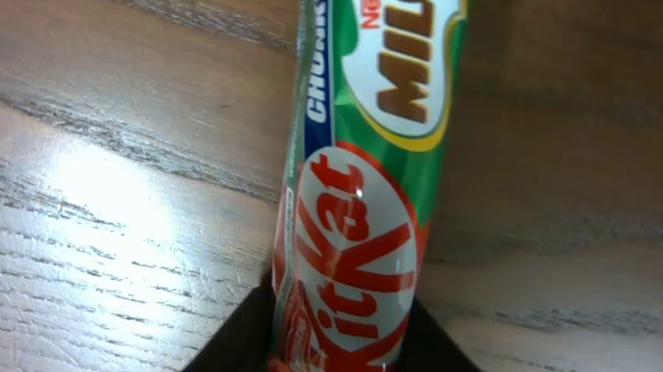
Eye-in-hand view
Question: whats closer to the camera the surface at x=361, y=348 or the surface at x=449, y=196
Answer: The surface at x=361, y=348

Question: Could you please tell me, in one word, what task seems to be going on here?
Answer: Grasping

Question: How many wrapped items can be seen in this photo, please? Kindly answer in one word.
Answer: One

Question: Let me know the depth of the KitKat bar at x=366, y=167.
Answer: Around 6.2 cm

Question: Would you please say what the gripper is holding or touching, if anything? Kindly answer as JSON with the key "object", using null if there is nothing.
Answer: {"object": "KitKat bar"}

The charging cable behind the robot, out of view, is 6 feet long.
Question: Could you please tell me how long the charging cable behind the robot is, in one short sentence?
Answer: The charging cable is 6 feet long.

